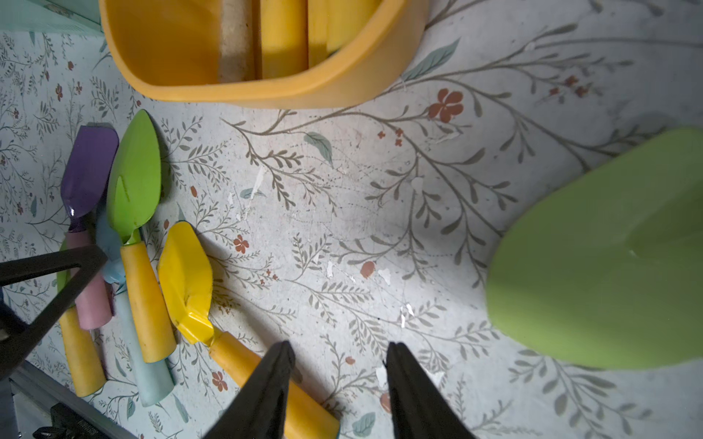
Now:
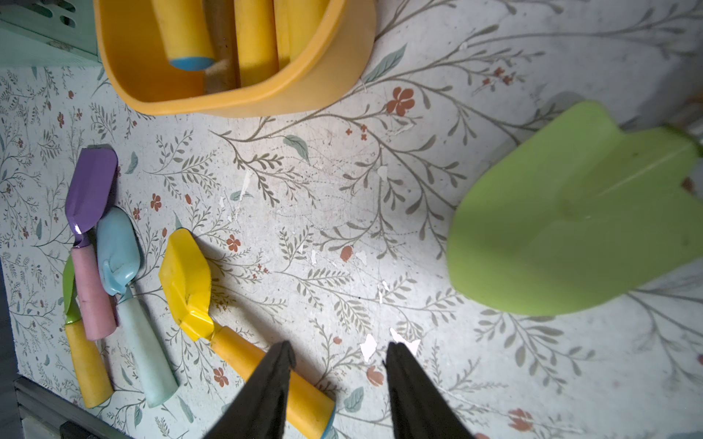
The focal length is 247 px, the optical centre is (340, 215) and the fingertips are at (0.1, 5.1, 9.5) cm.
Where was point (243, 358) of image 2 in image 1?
[244, 368]
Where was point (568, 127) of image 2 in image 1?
[654, 157]
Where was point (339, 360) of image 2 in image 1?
[350, 381]
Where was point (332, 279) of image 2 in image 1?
[349, 295]
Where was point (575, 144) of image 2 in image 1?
[663, 177]
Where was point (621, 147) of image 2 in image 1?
out of view
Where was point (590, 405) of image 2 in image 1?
out of view
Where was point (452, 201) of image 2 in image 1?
[498, 225]
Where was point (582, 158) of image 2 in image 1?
[669, 194]
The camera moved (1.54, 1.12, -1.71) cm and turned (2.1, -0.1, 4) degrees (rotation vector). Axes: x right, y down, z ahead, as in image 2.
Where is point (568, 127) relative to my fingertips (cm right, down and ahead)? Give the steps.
Match in image 1: (654, 157)
Lens distortion: small
Corrected for the turn = (654, 157) rotated by (-2.1, 0.1, -4) degrees = (648, 145)
Shift in x = 648 - 568 = 80 px
Pixels from centre = 648 - 340 = 308 px
Depth = (focal length × move right - pixels from centre × move ahead) / shift = (247 × 1.54 - 308 × (-1.71)) / 80 = (380.38 - (-526.68)) / 80 = 907.06 / 80 = 11.3 cm
Right of the camera ≈ 10.5 cm
Down from the camera ≈ -3.8 cm
From the fingertips = (right, down, depth) - fingertips = (10.5, -3.8, 11.3) - (0.1, 5.1, 9.5) = (10.4, -8.9, 1.8) cm
Is that point where the fingertips would close? no
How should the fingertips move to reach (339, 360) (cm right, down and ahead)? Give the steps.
Match in image 1: (350, 381)
Lens distortion: small
Corrected for the turn = (350, 381) rotated by (-2.1, 0.1, -4) degrees = (363, 393)
Shift in y = 393 - 360 = 33 px
Pixels from centre = 393 - 215 = 178 px
Depth = (focal length × move down - pixels from centre × move ahead) / shift = (247 × 1.12 - 178 × (-1.71)) / 33 = (276.64 - (-304.38)) / 33 = 581.02 / 33 = 17.6 cm
Right of the camera ≈ -0.1 cm
Down from the camera ≈ 9.7 cm
From the fingertips = (right, down, depth) - fingertips = (-0.1, 9.7, 17.6) - (0.1, 5.1, 9.5) = (-0.2, 4.6, 8.1) cm
Is that point where the fingertips would close? no
